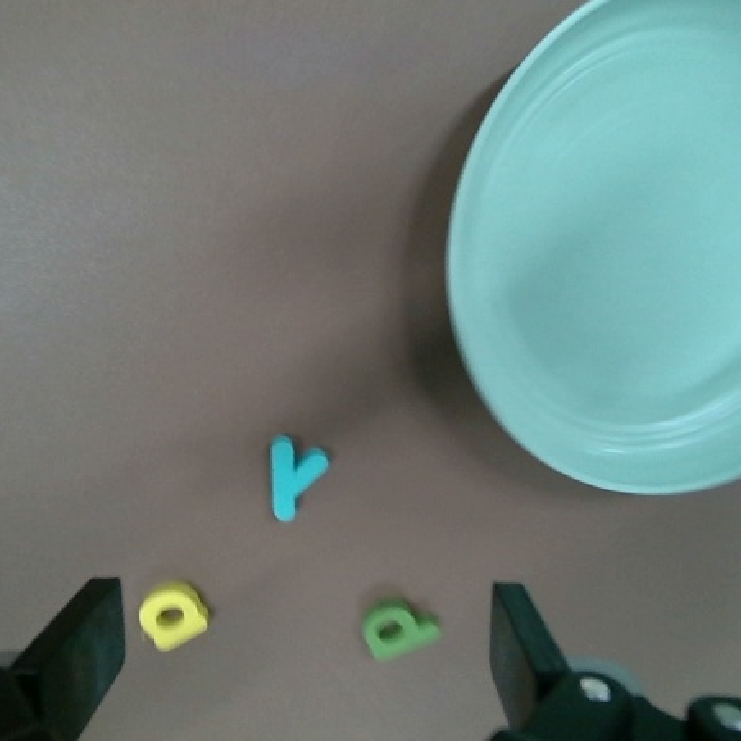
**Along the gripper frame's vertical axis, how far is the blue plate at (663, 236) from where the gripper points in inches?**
4.0 up

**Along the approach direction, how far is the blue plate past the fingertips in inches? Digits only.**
4.1

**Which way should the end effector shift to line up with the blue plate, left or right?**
right

